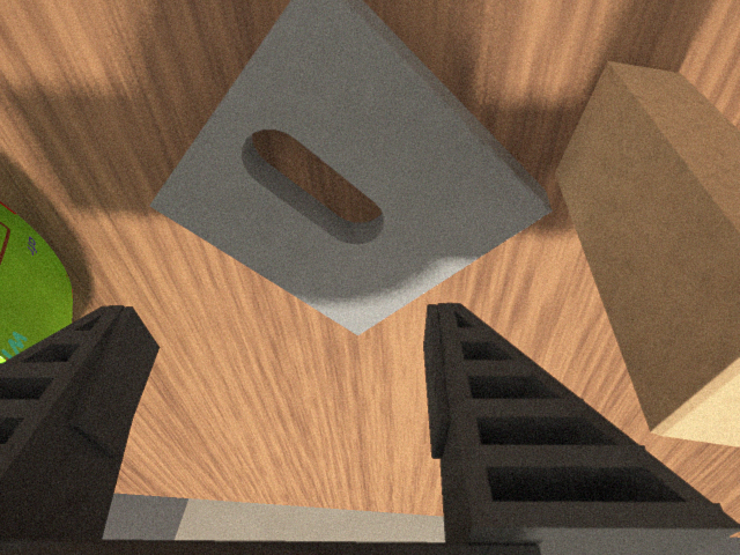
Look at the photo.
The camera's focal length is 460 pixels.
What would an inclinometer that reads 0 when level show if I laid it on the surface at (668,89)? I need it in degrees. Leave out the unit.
90
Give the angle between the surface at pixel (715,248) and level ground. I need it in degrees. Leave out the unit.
90
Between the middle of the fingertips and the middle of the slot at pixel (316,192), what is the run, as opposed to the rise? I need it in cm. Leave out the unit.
2
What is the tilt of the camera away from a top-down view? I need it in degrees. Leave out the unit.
45
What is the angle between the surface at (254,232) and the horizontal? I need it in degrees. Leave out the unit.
0
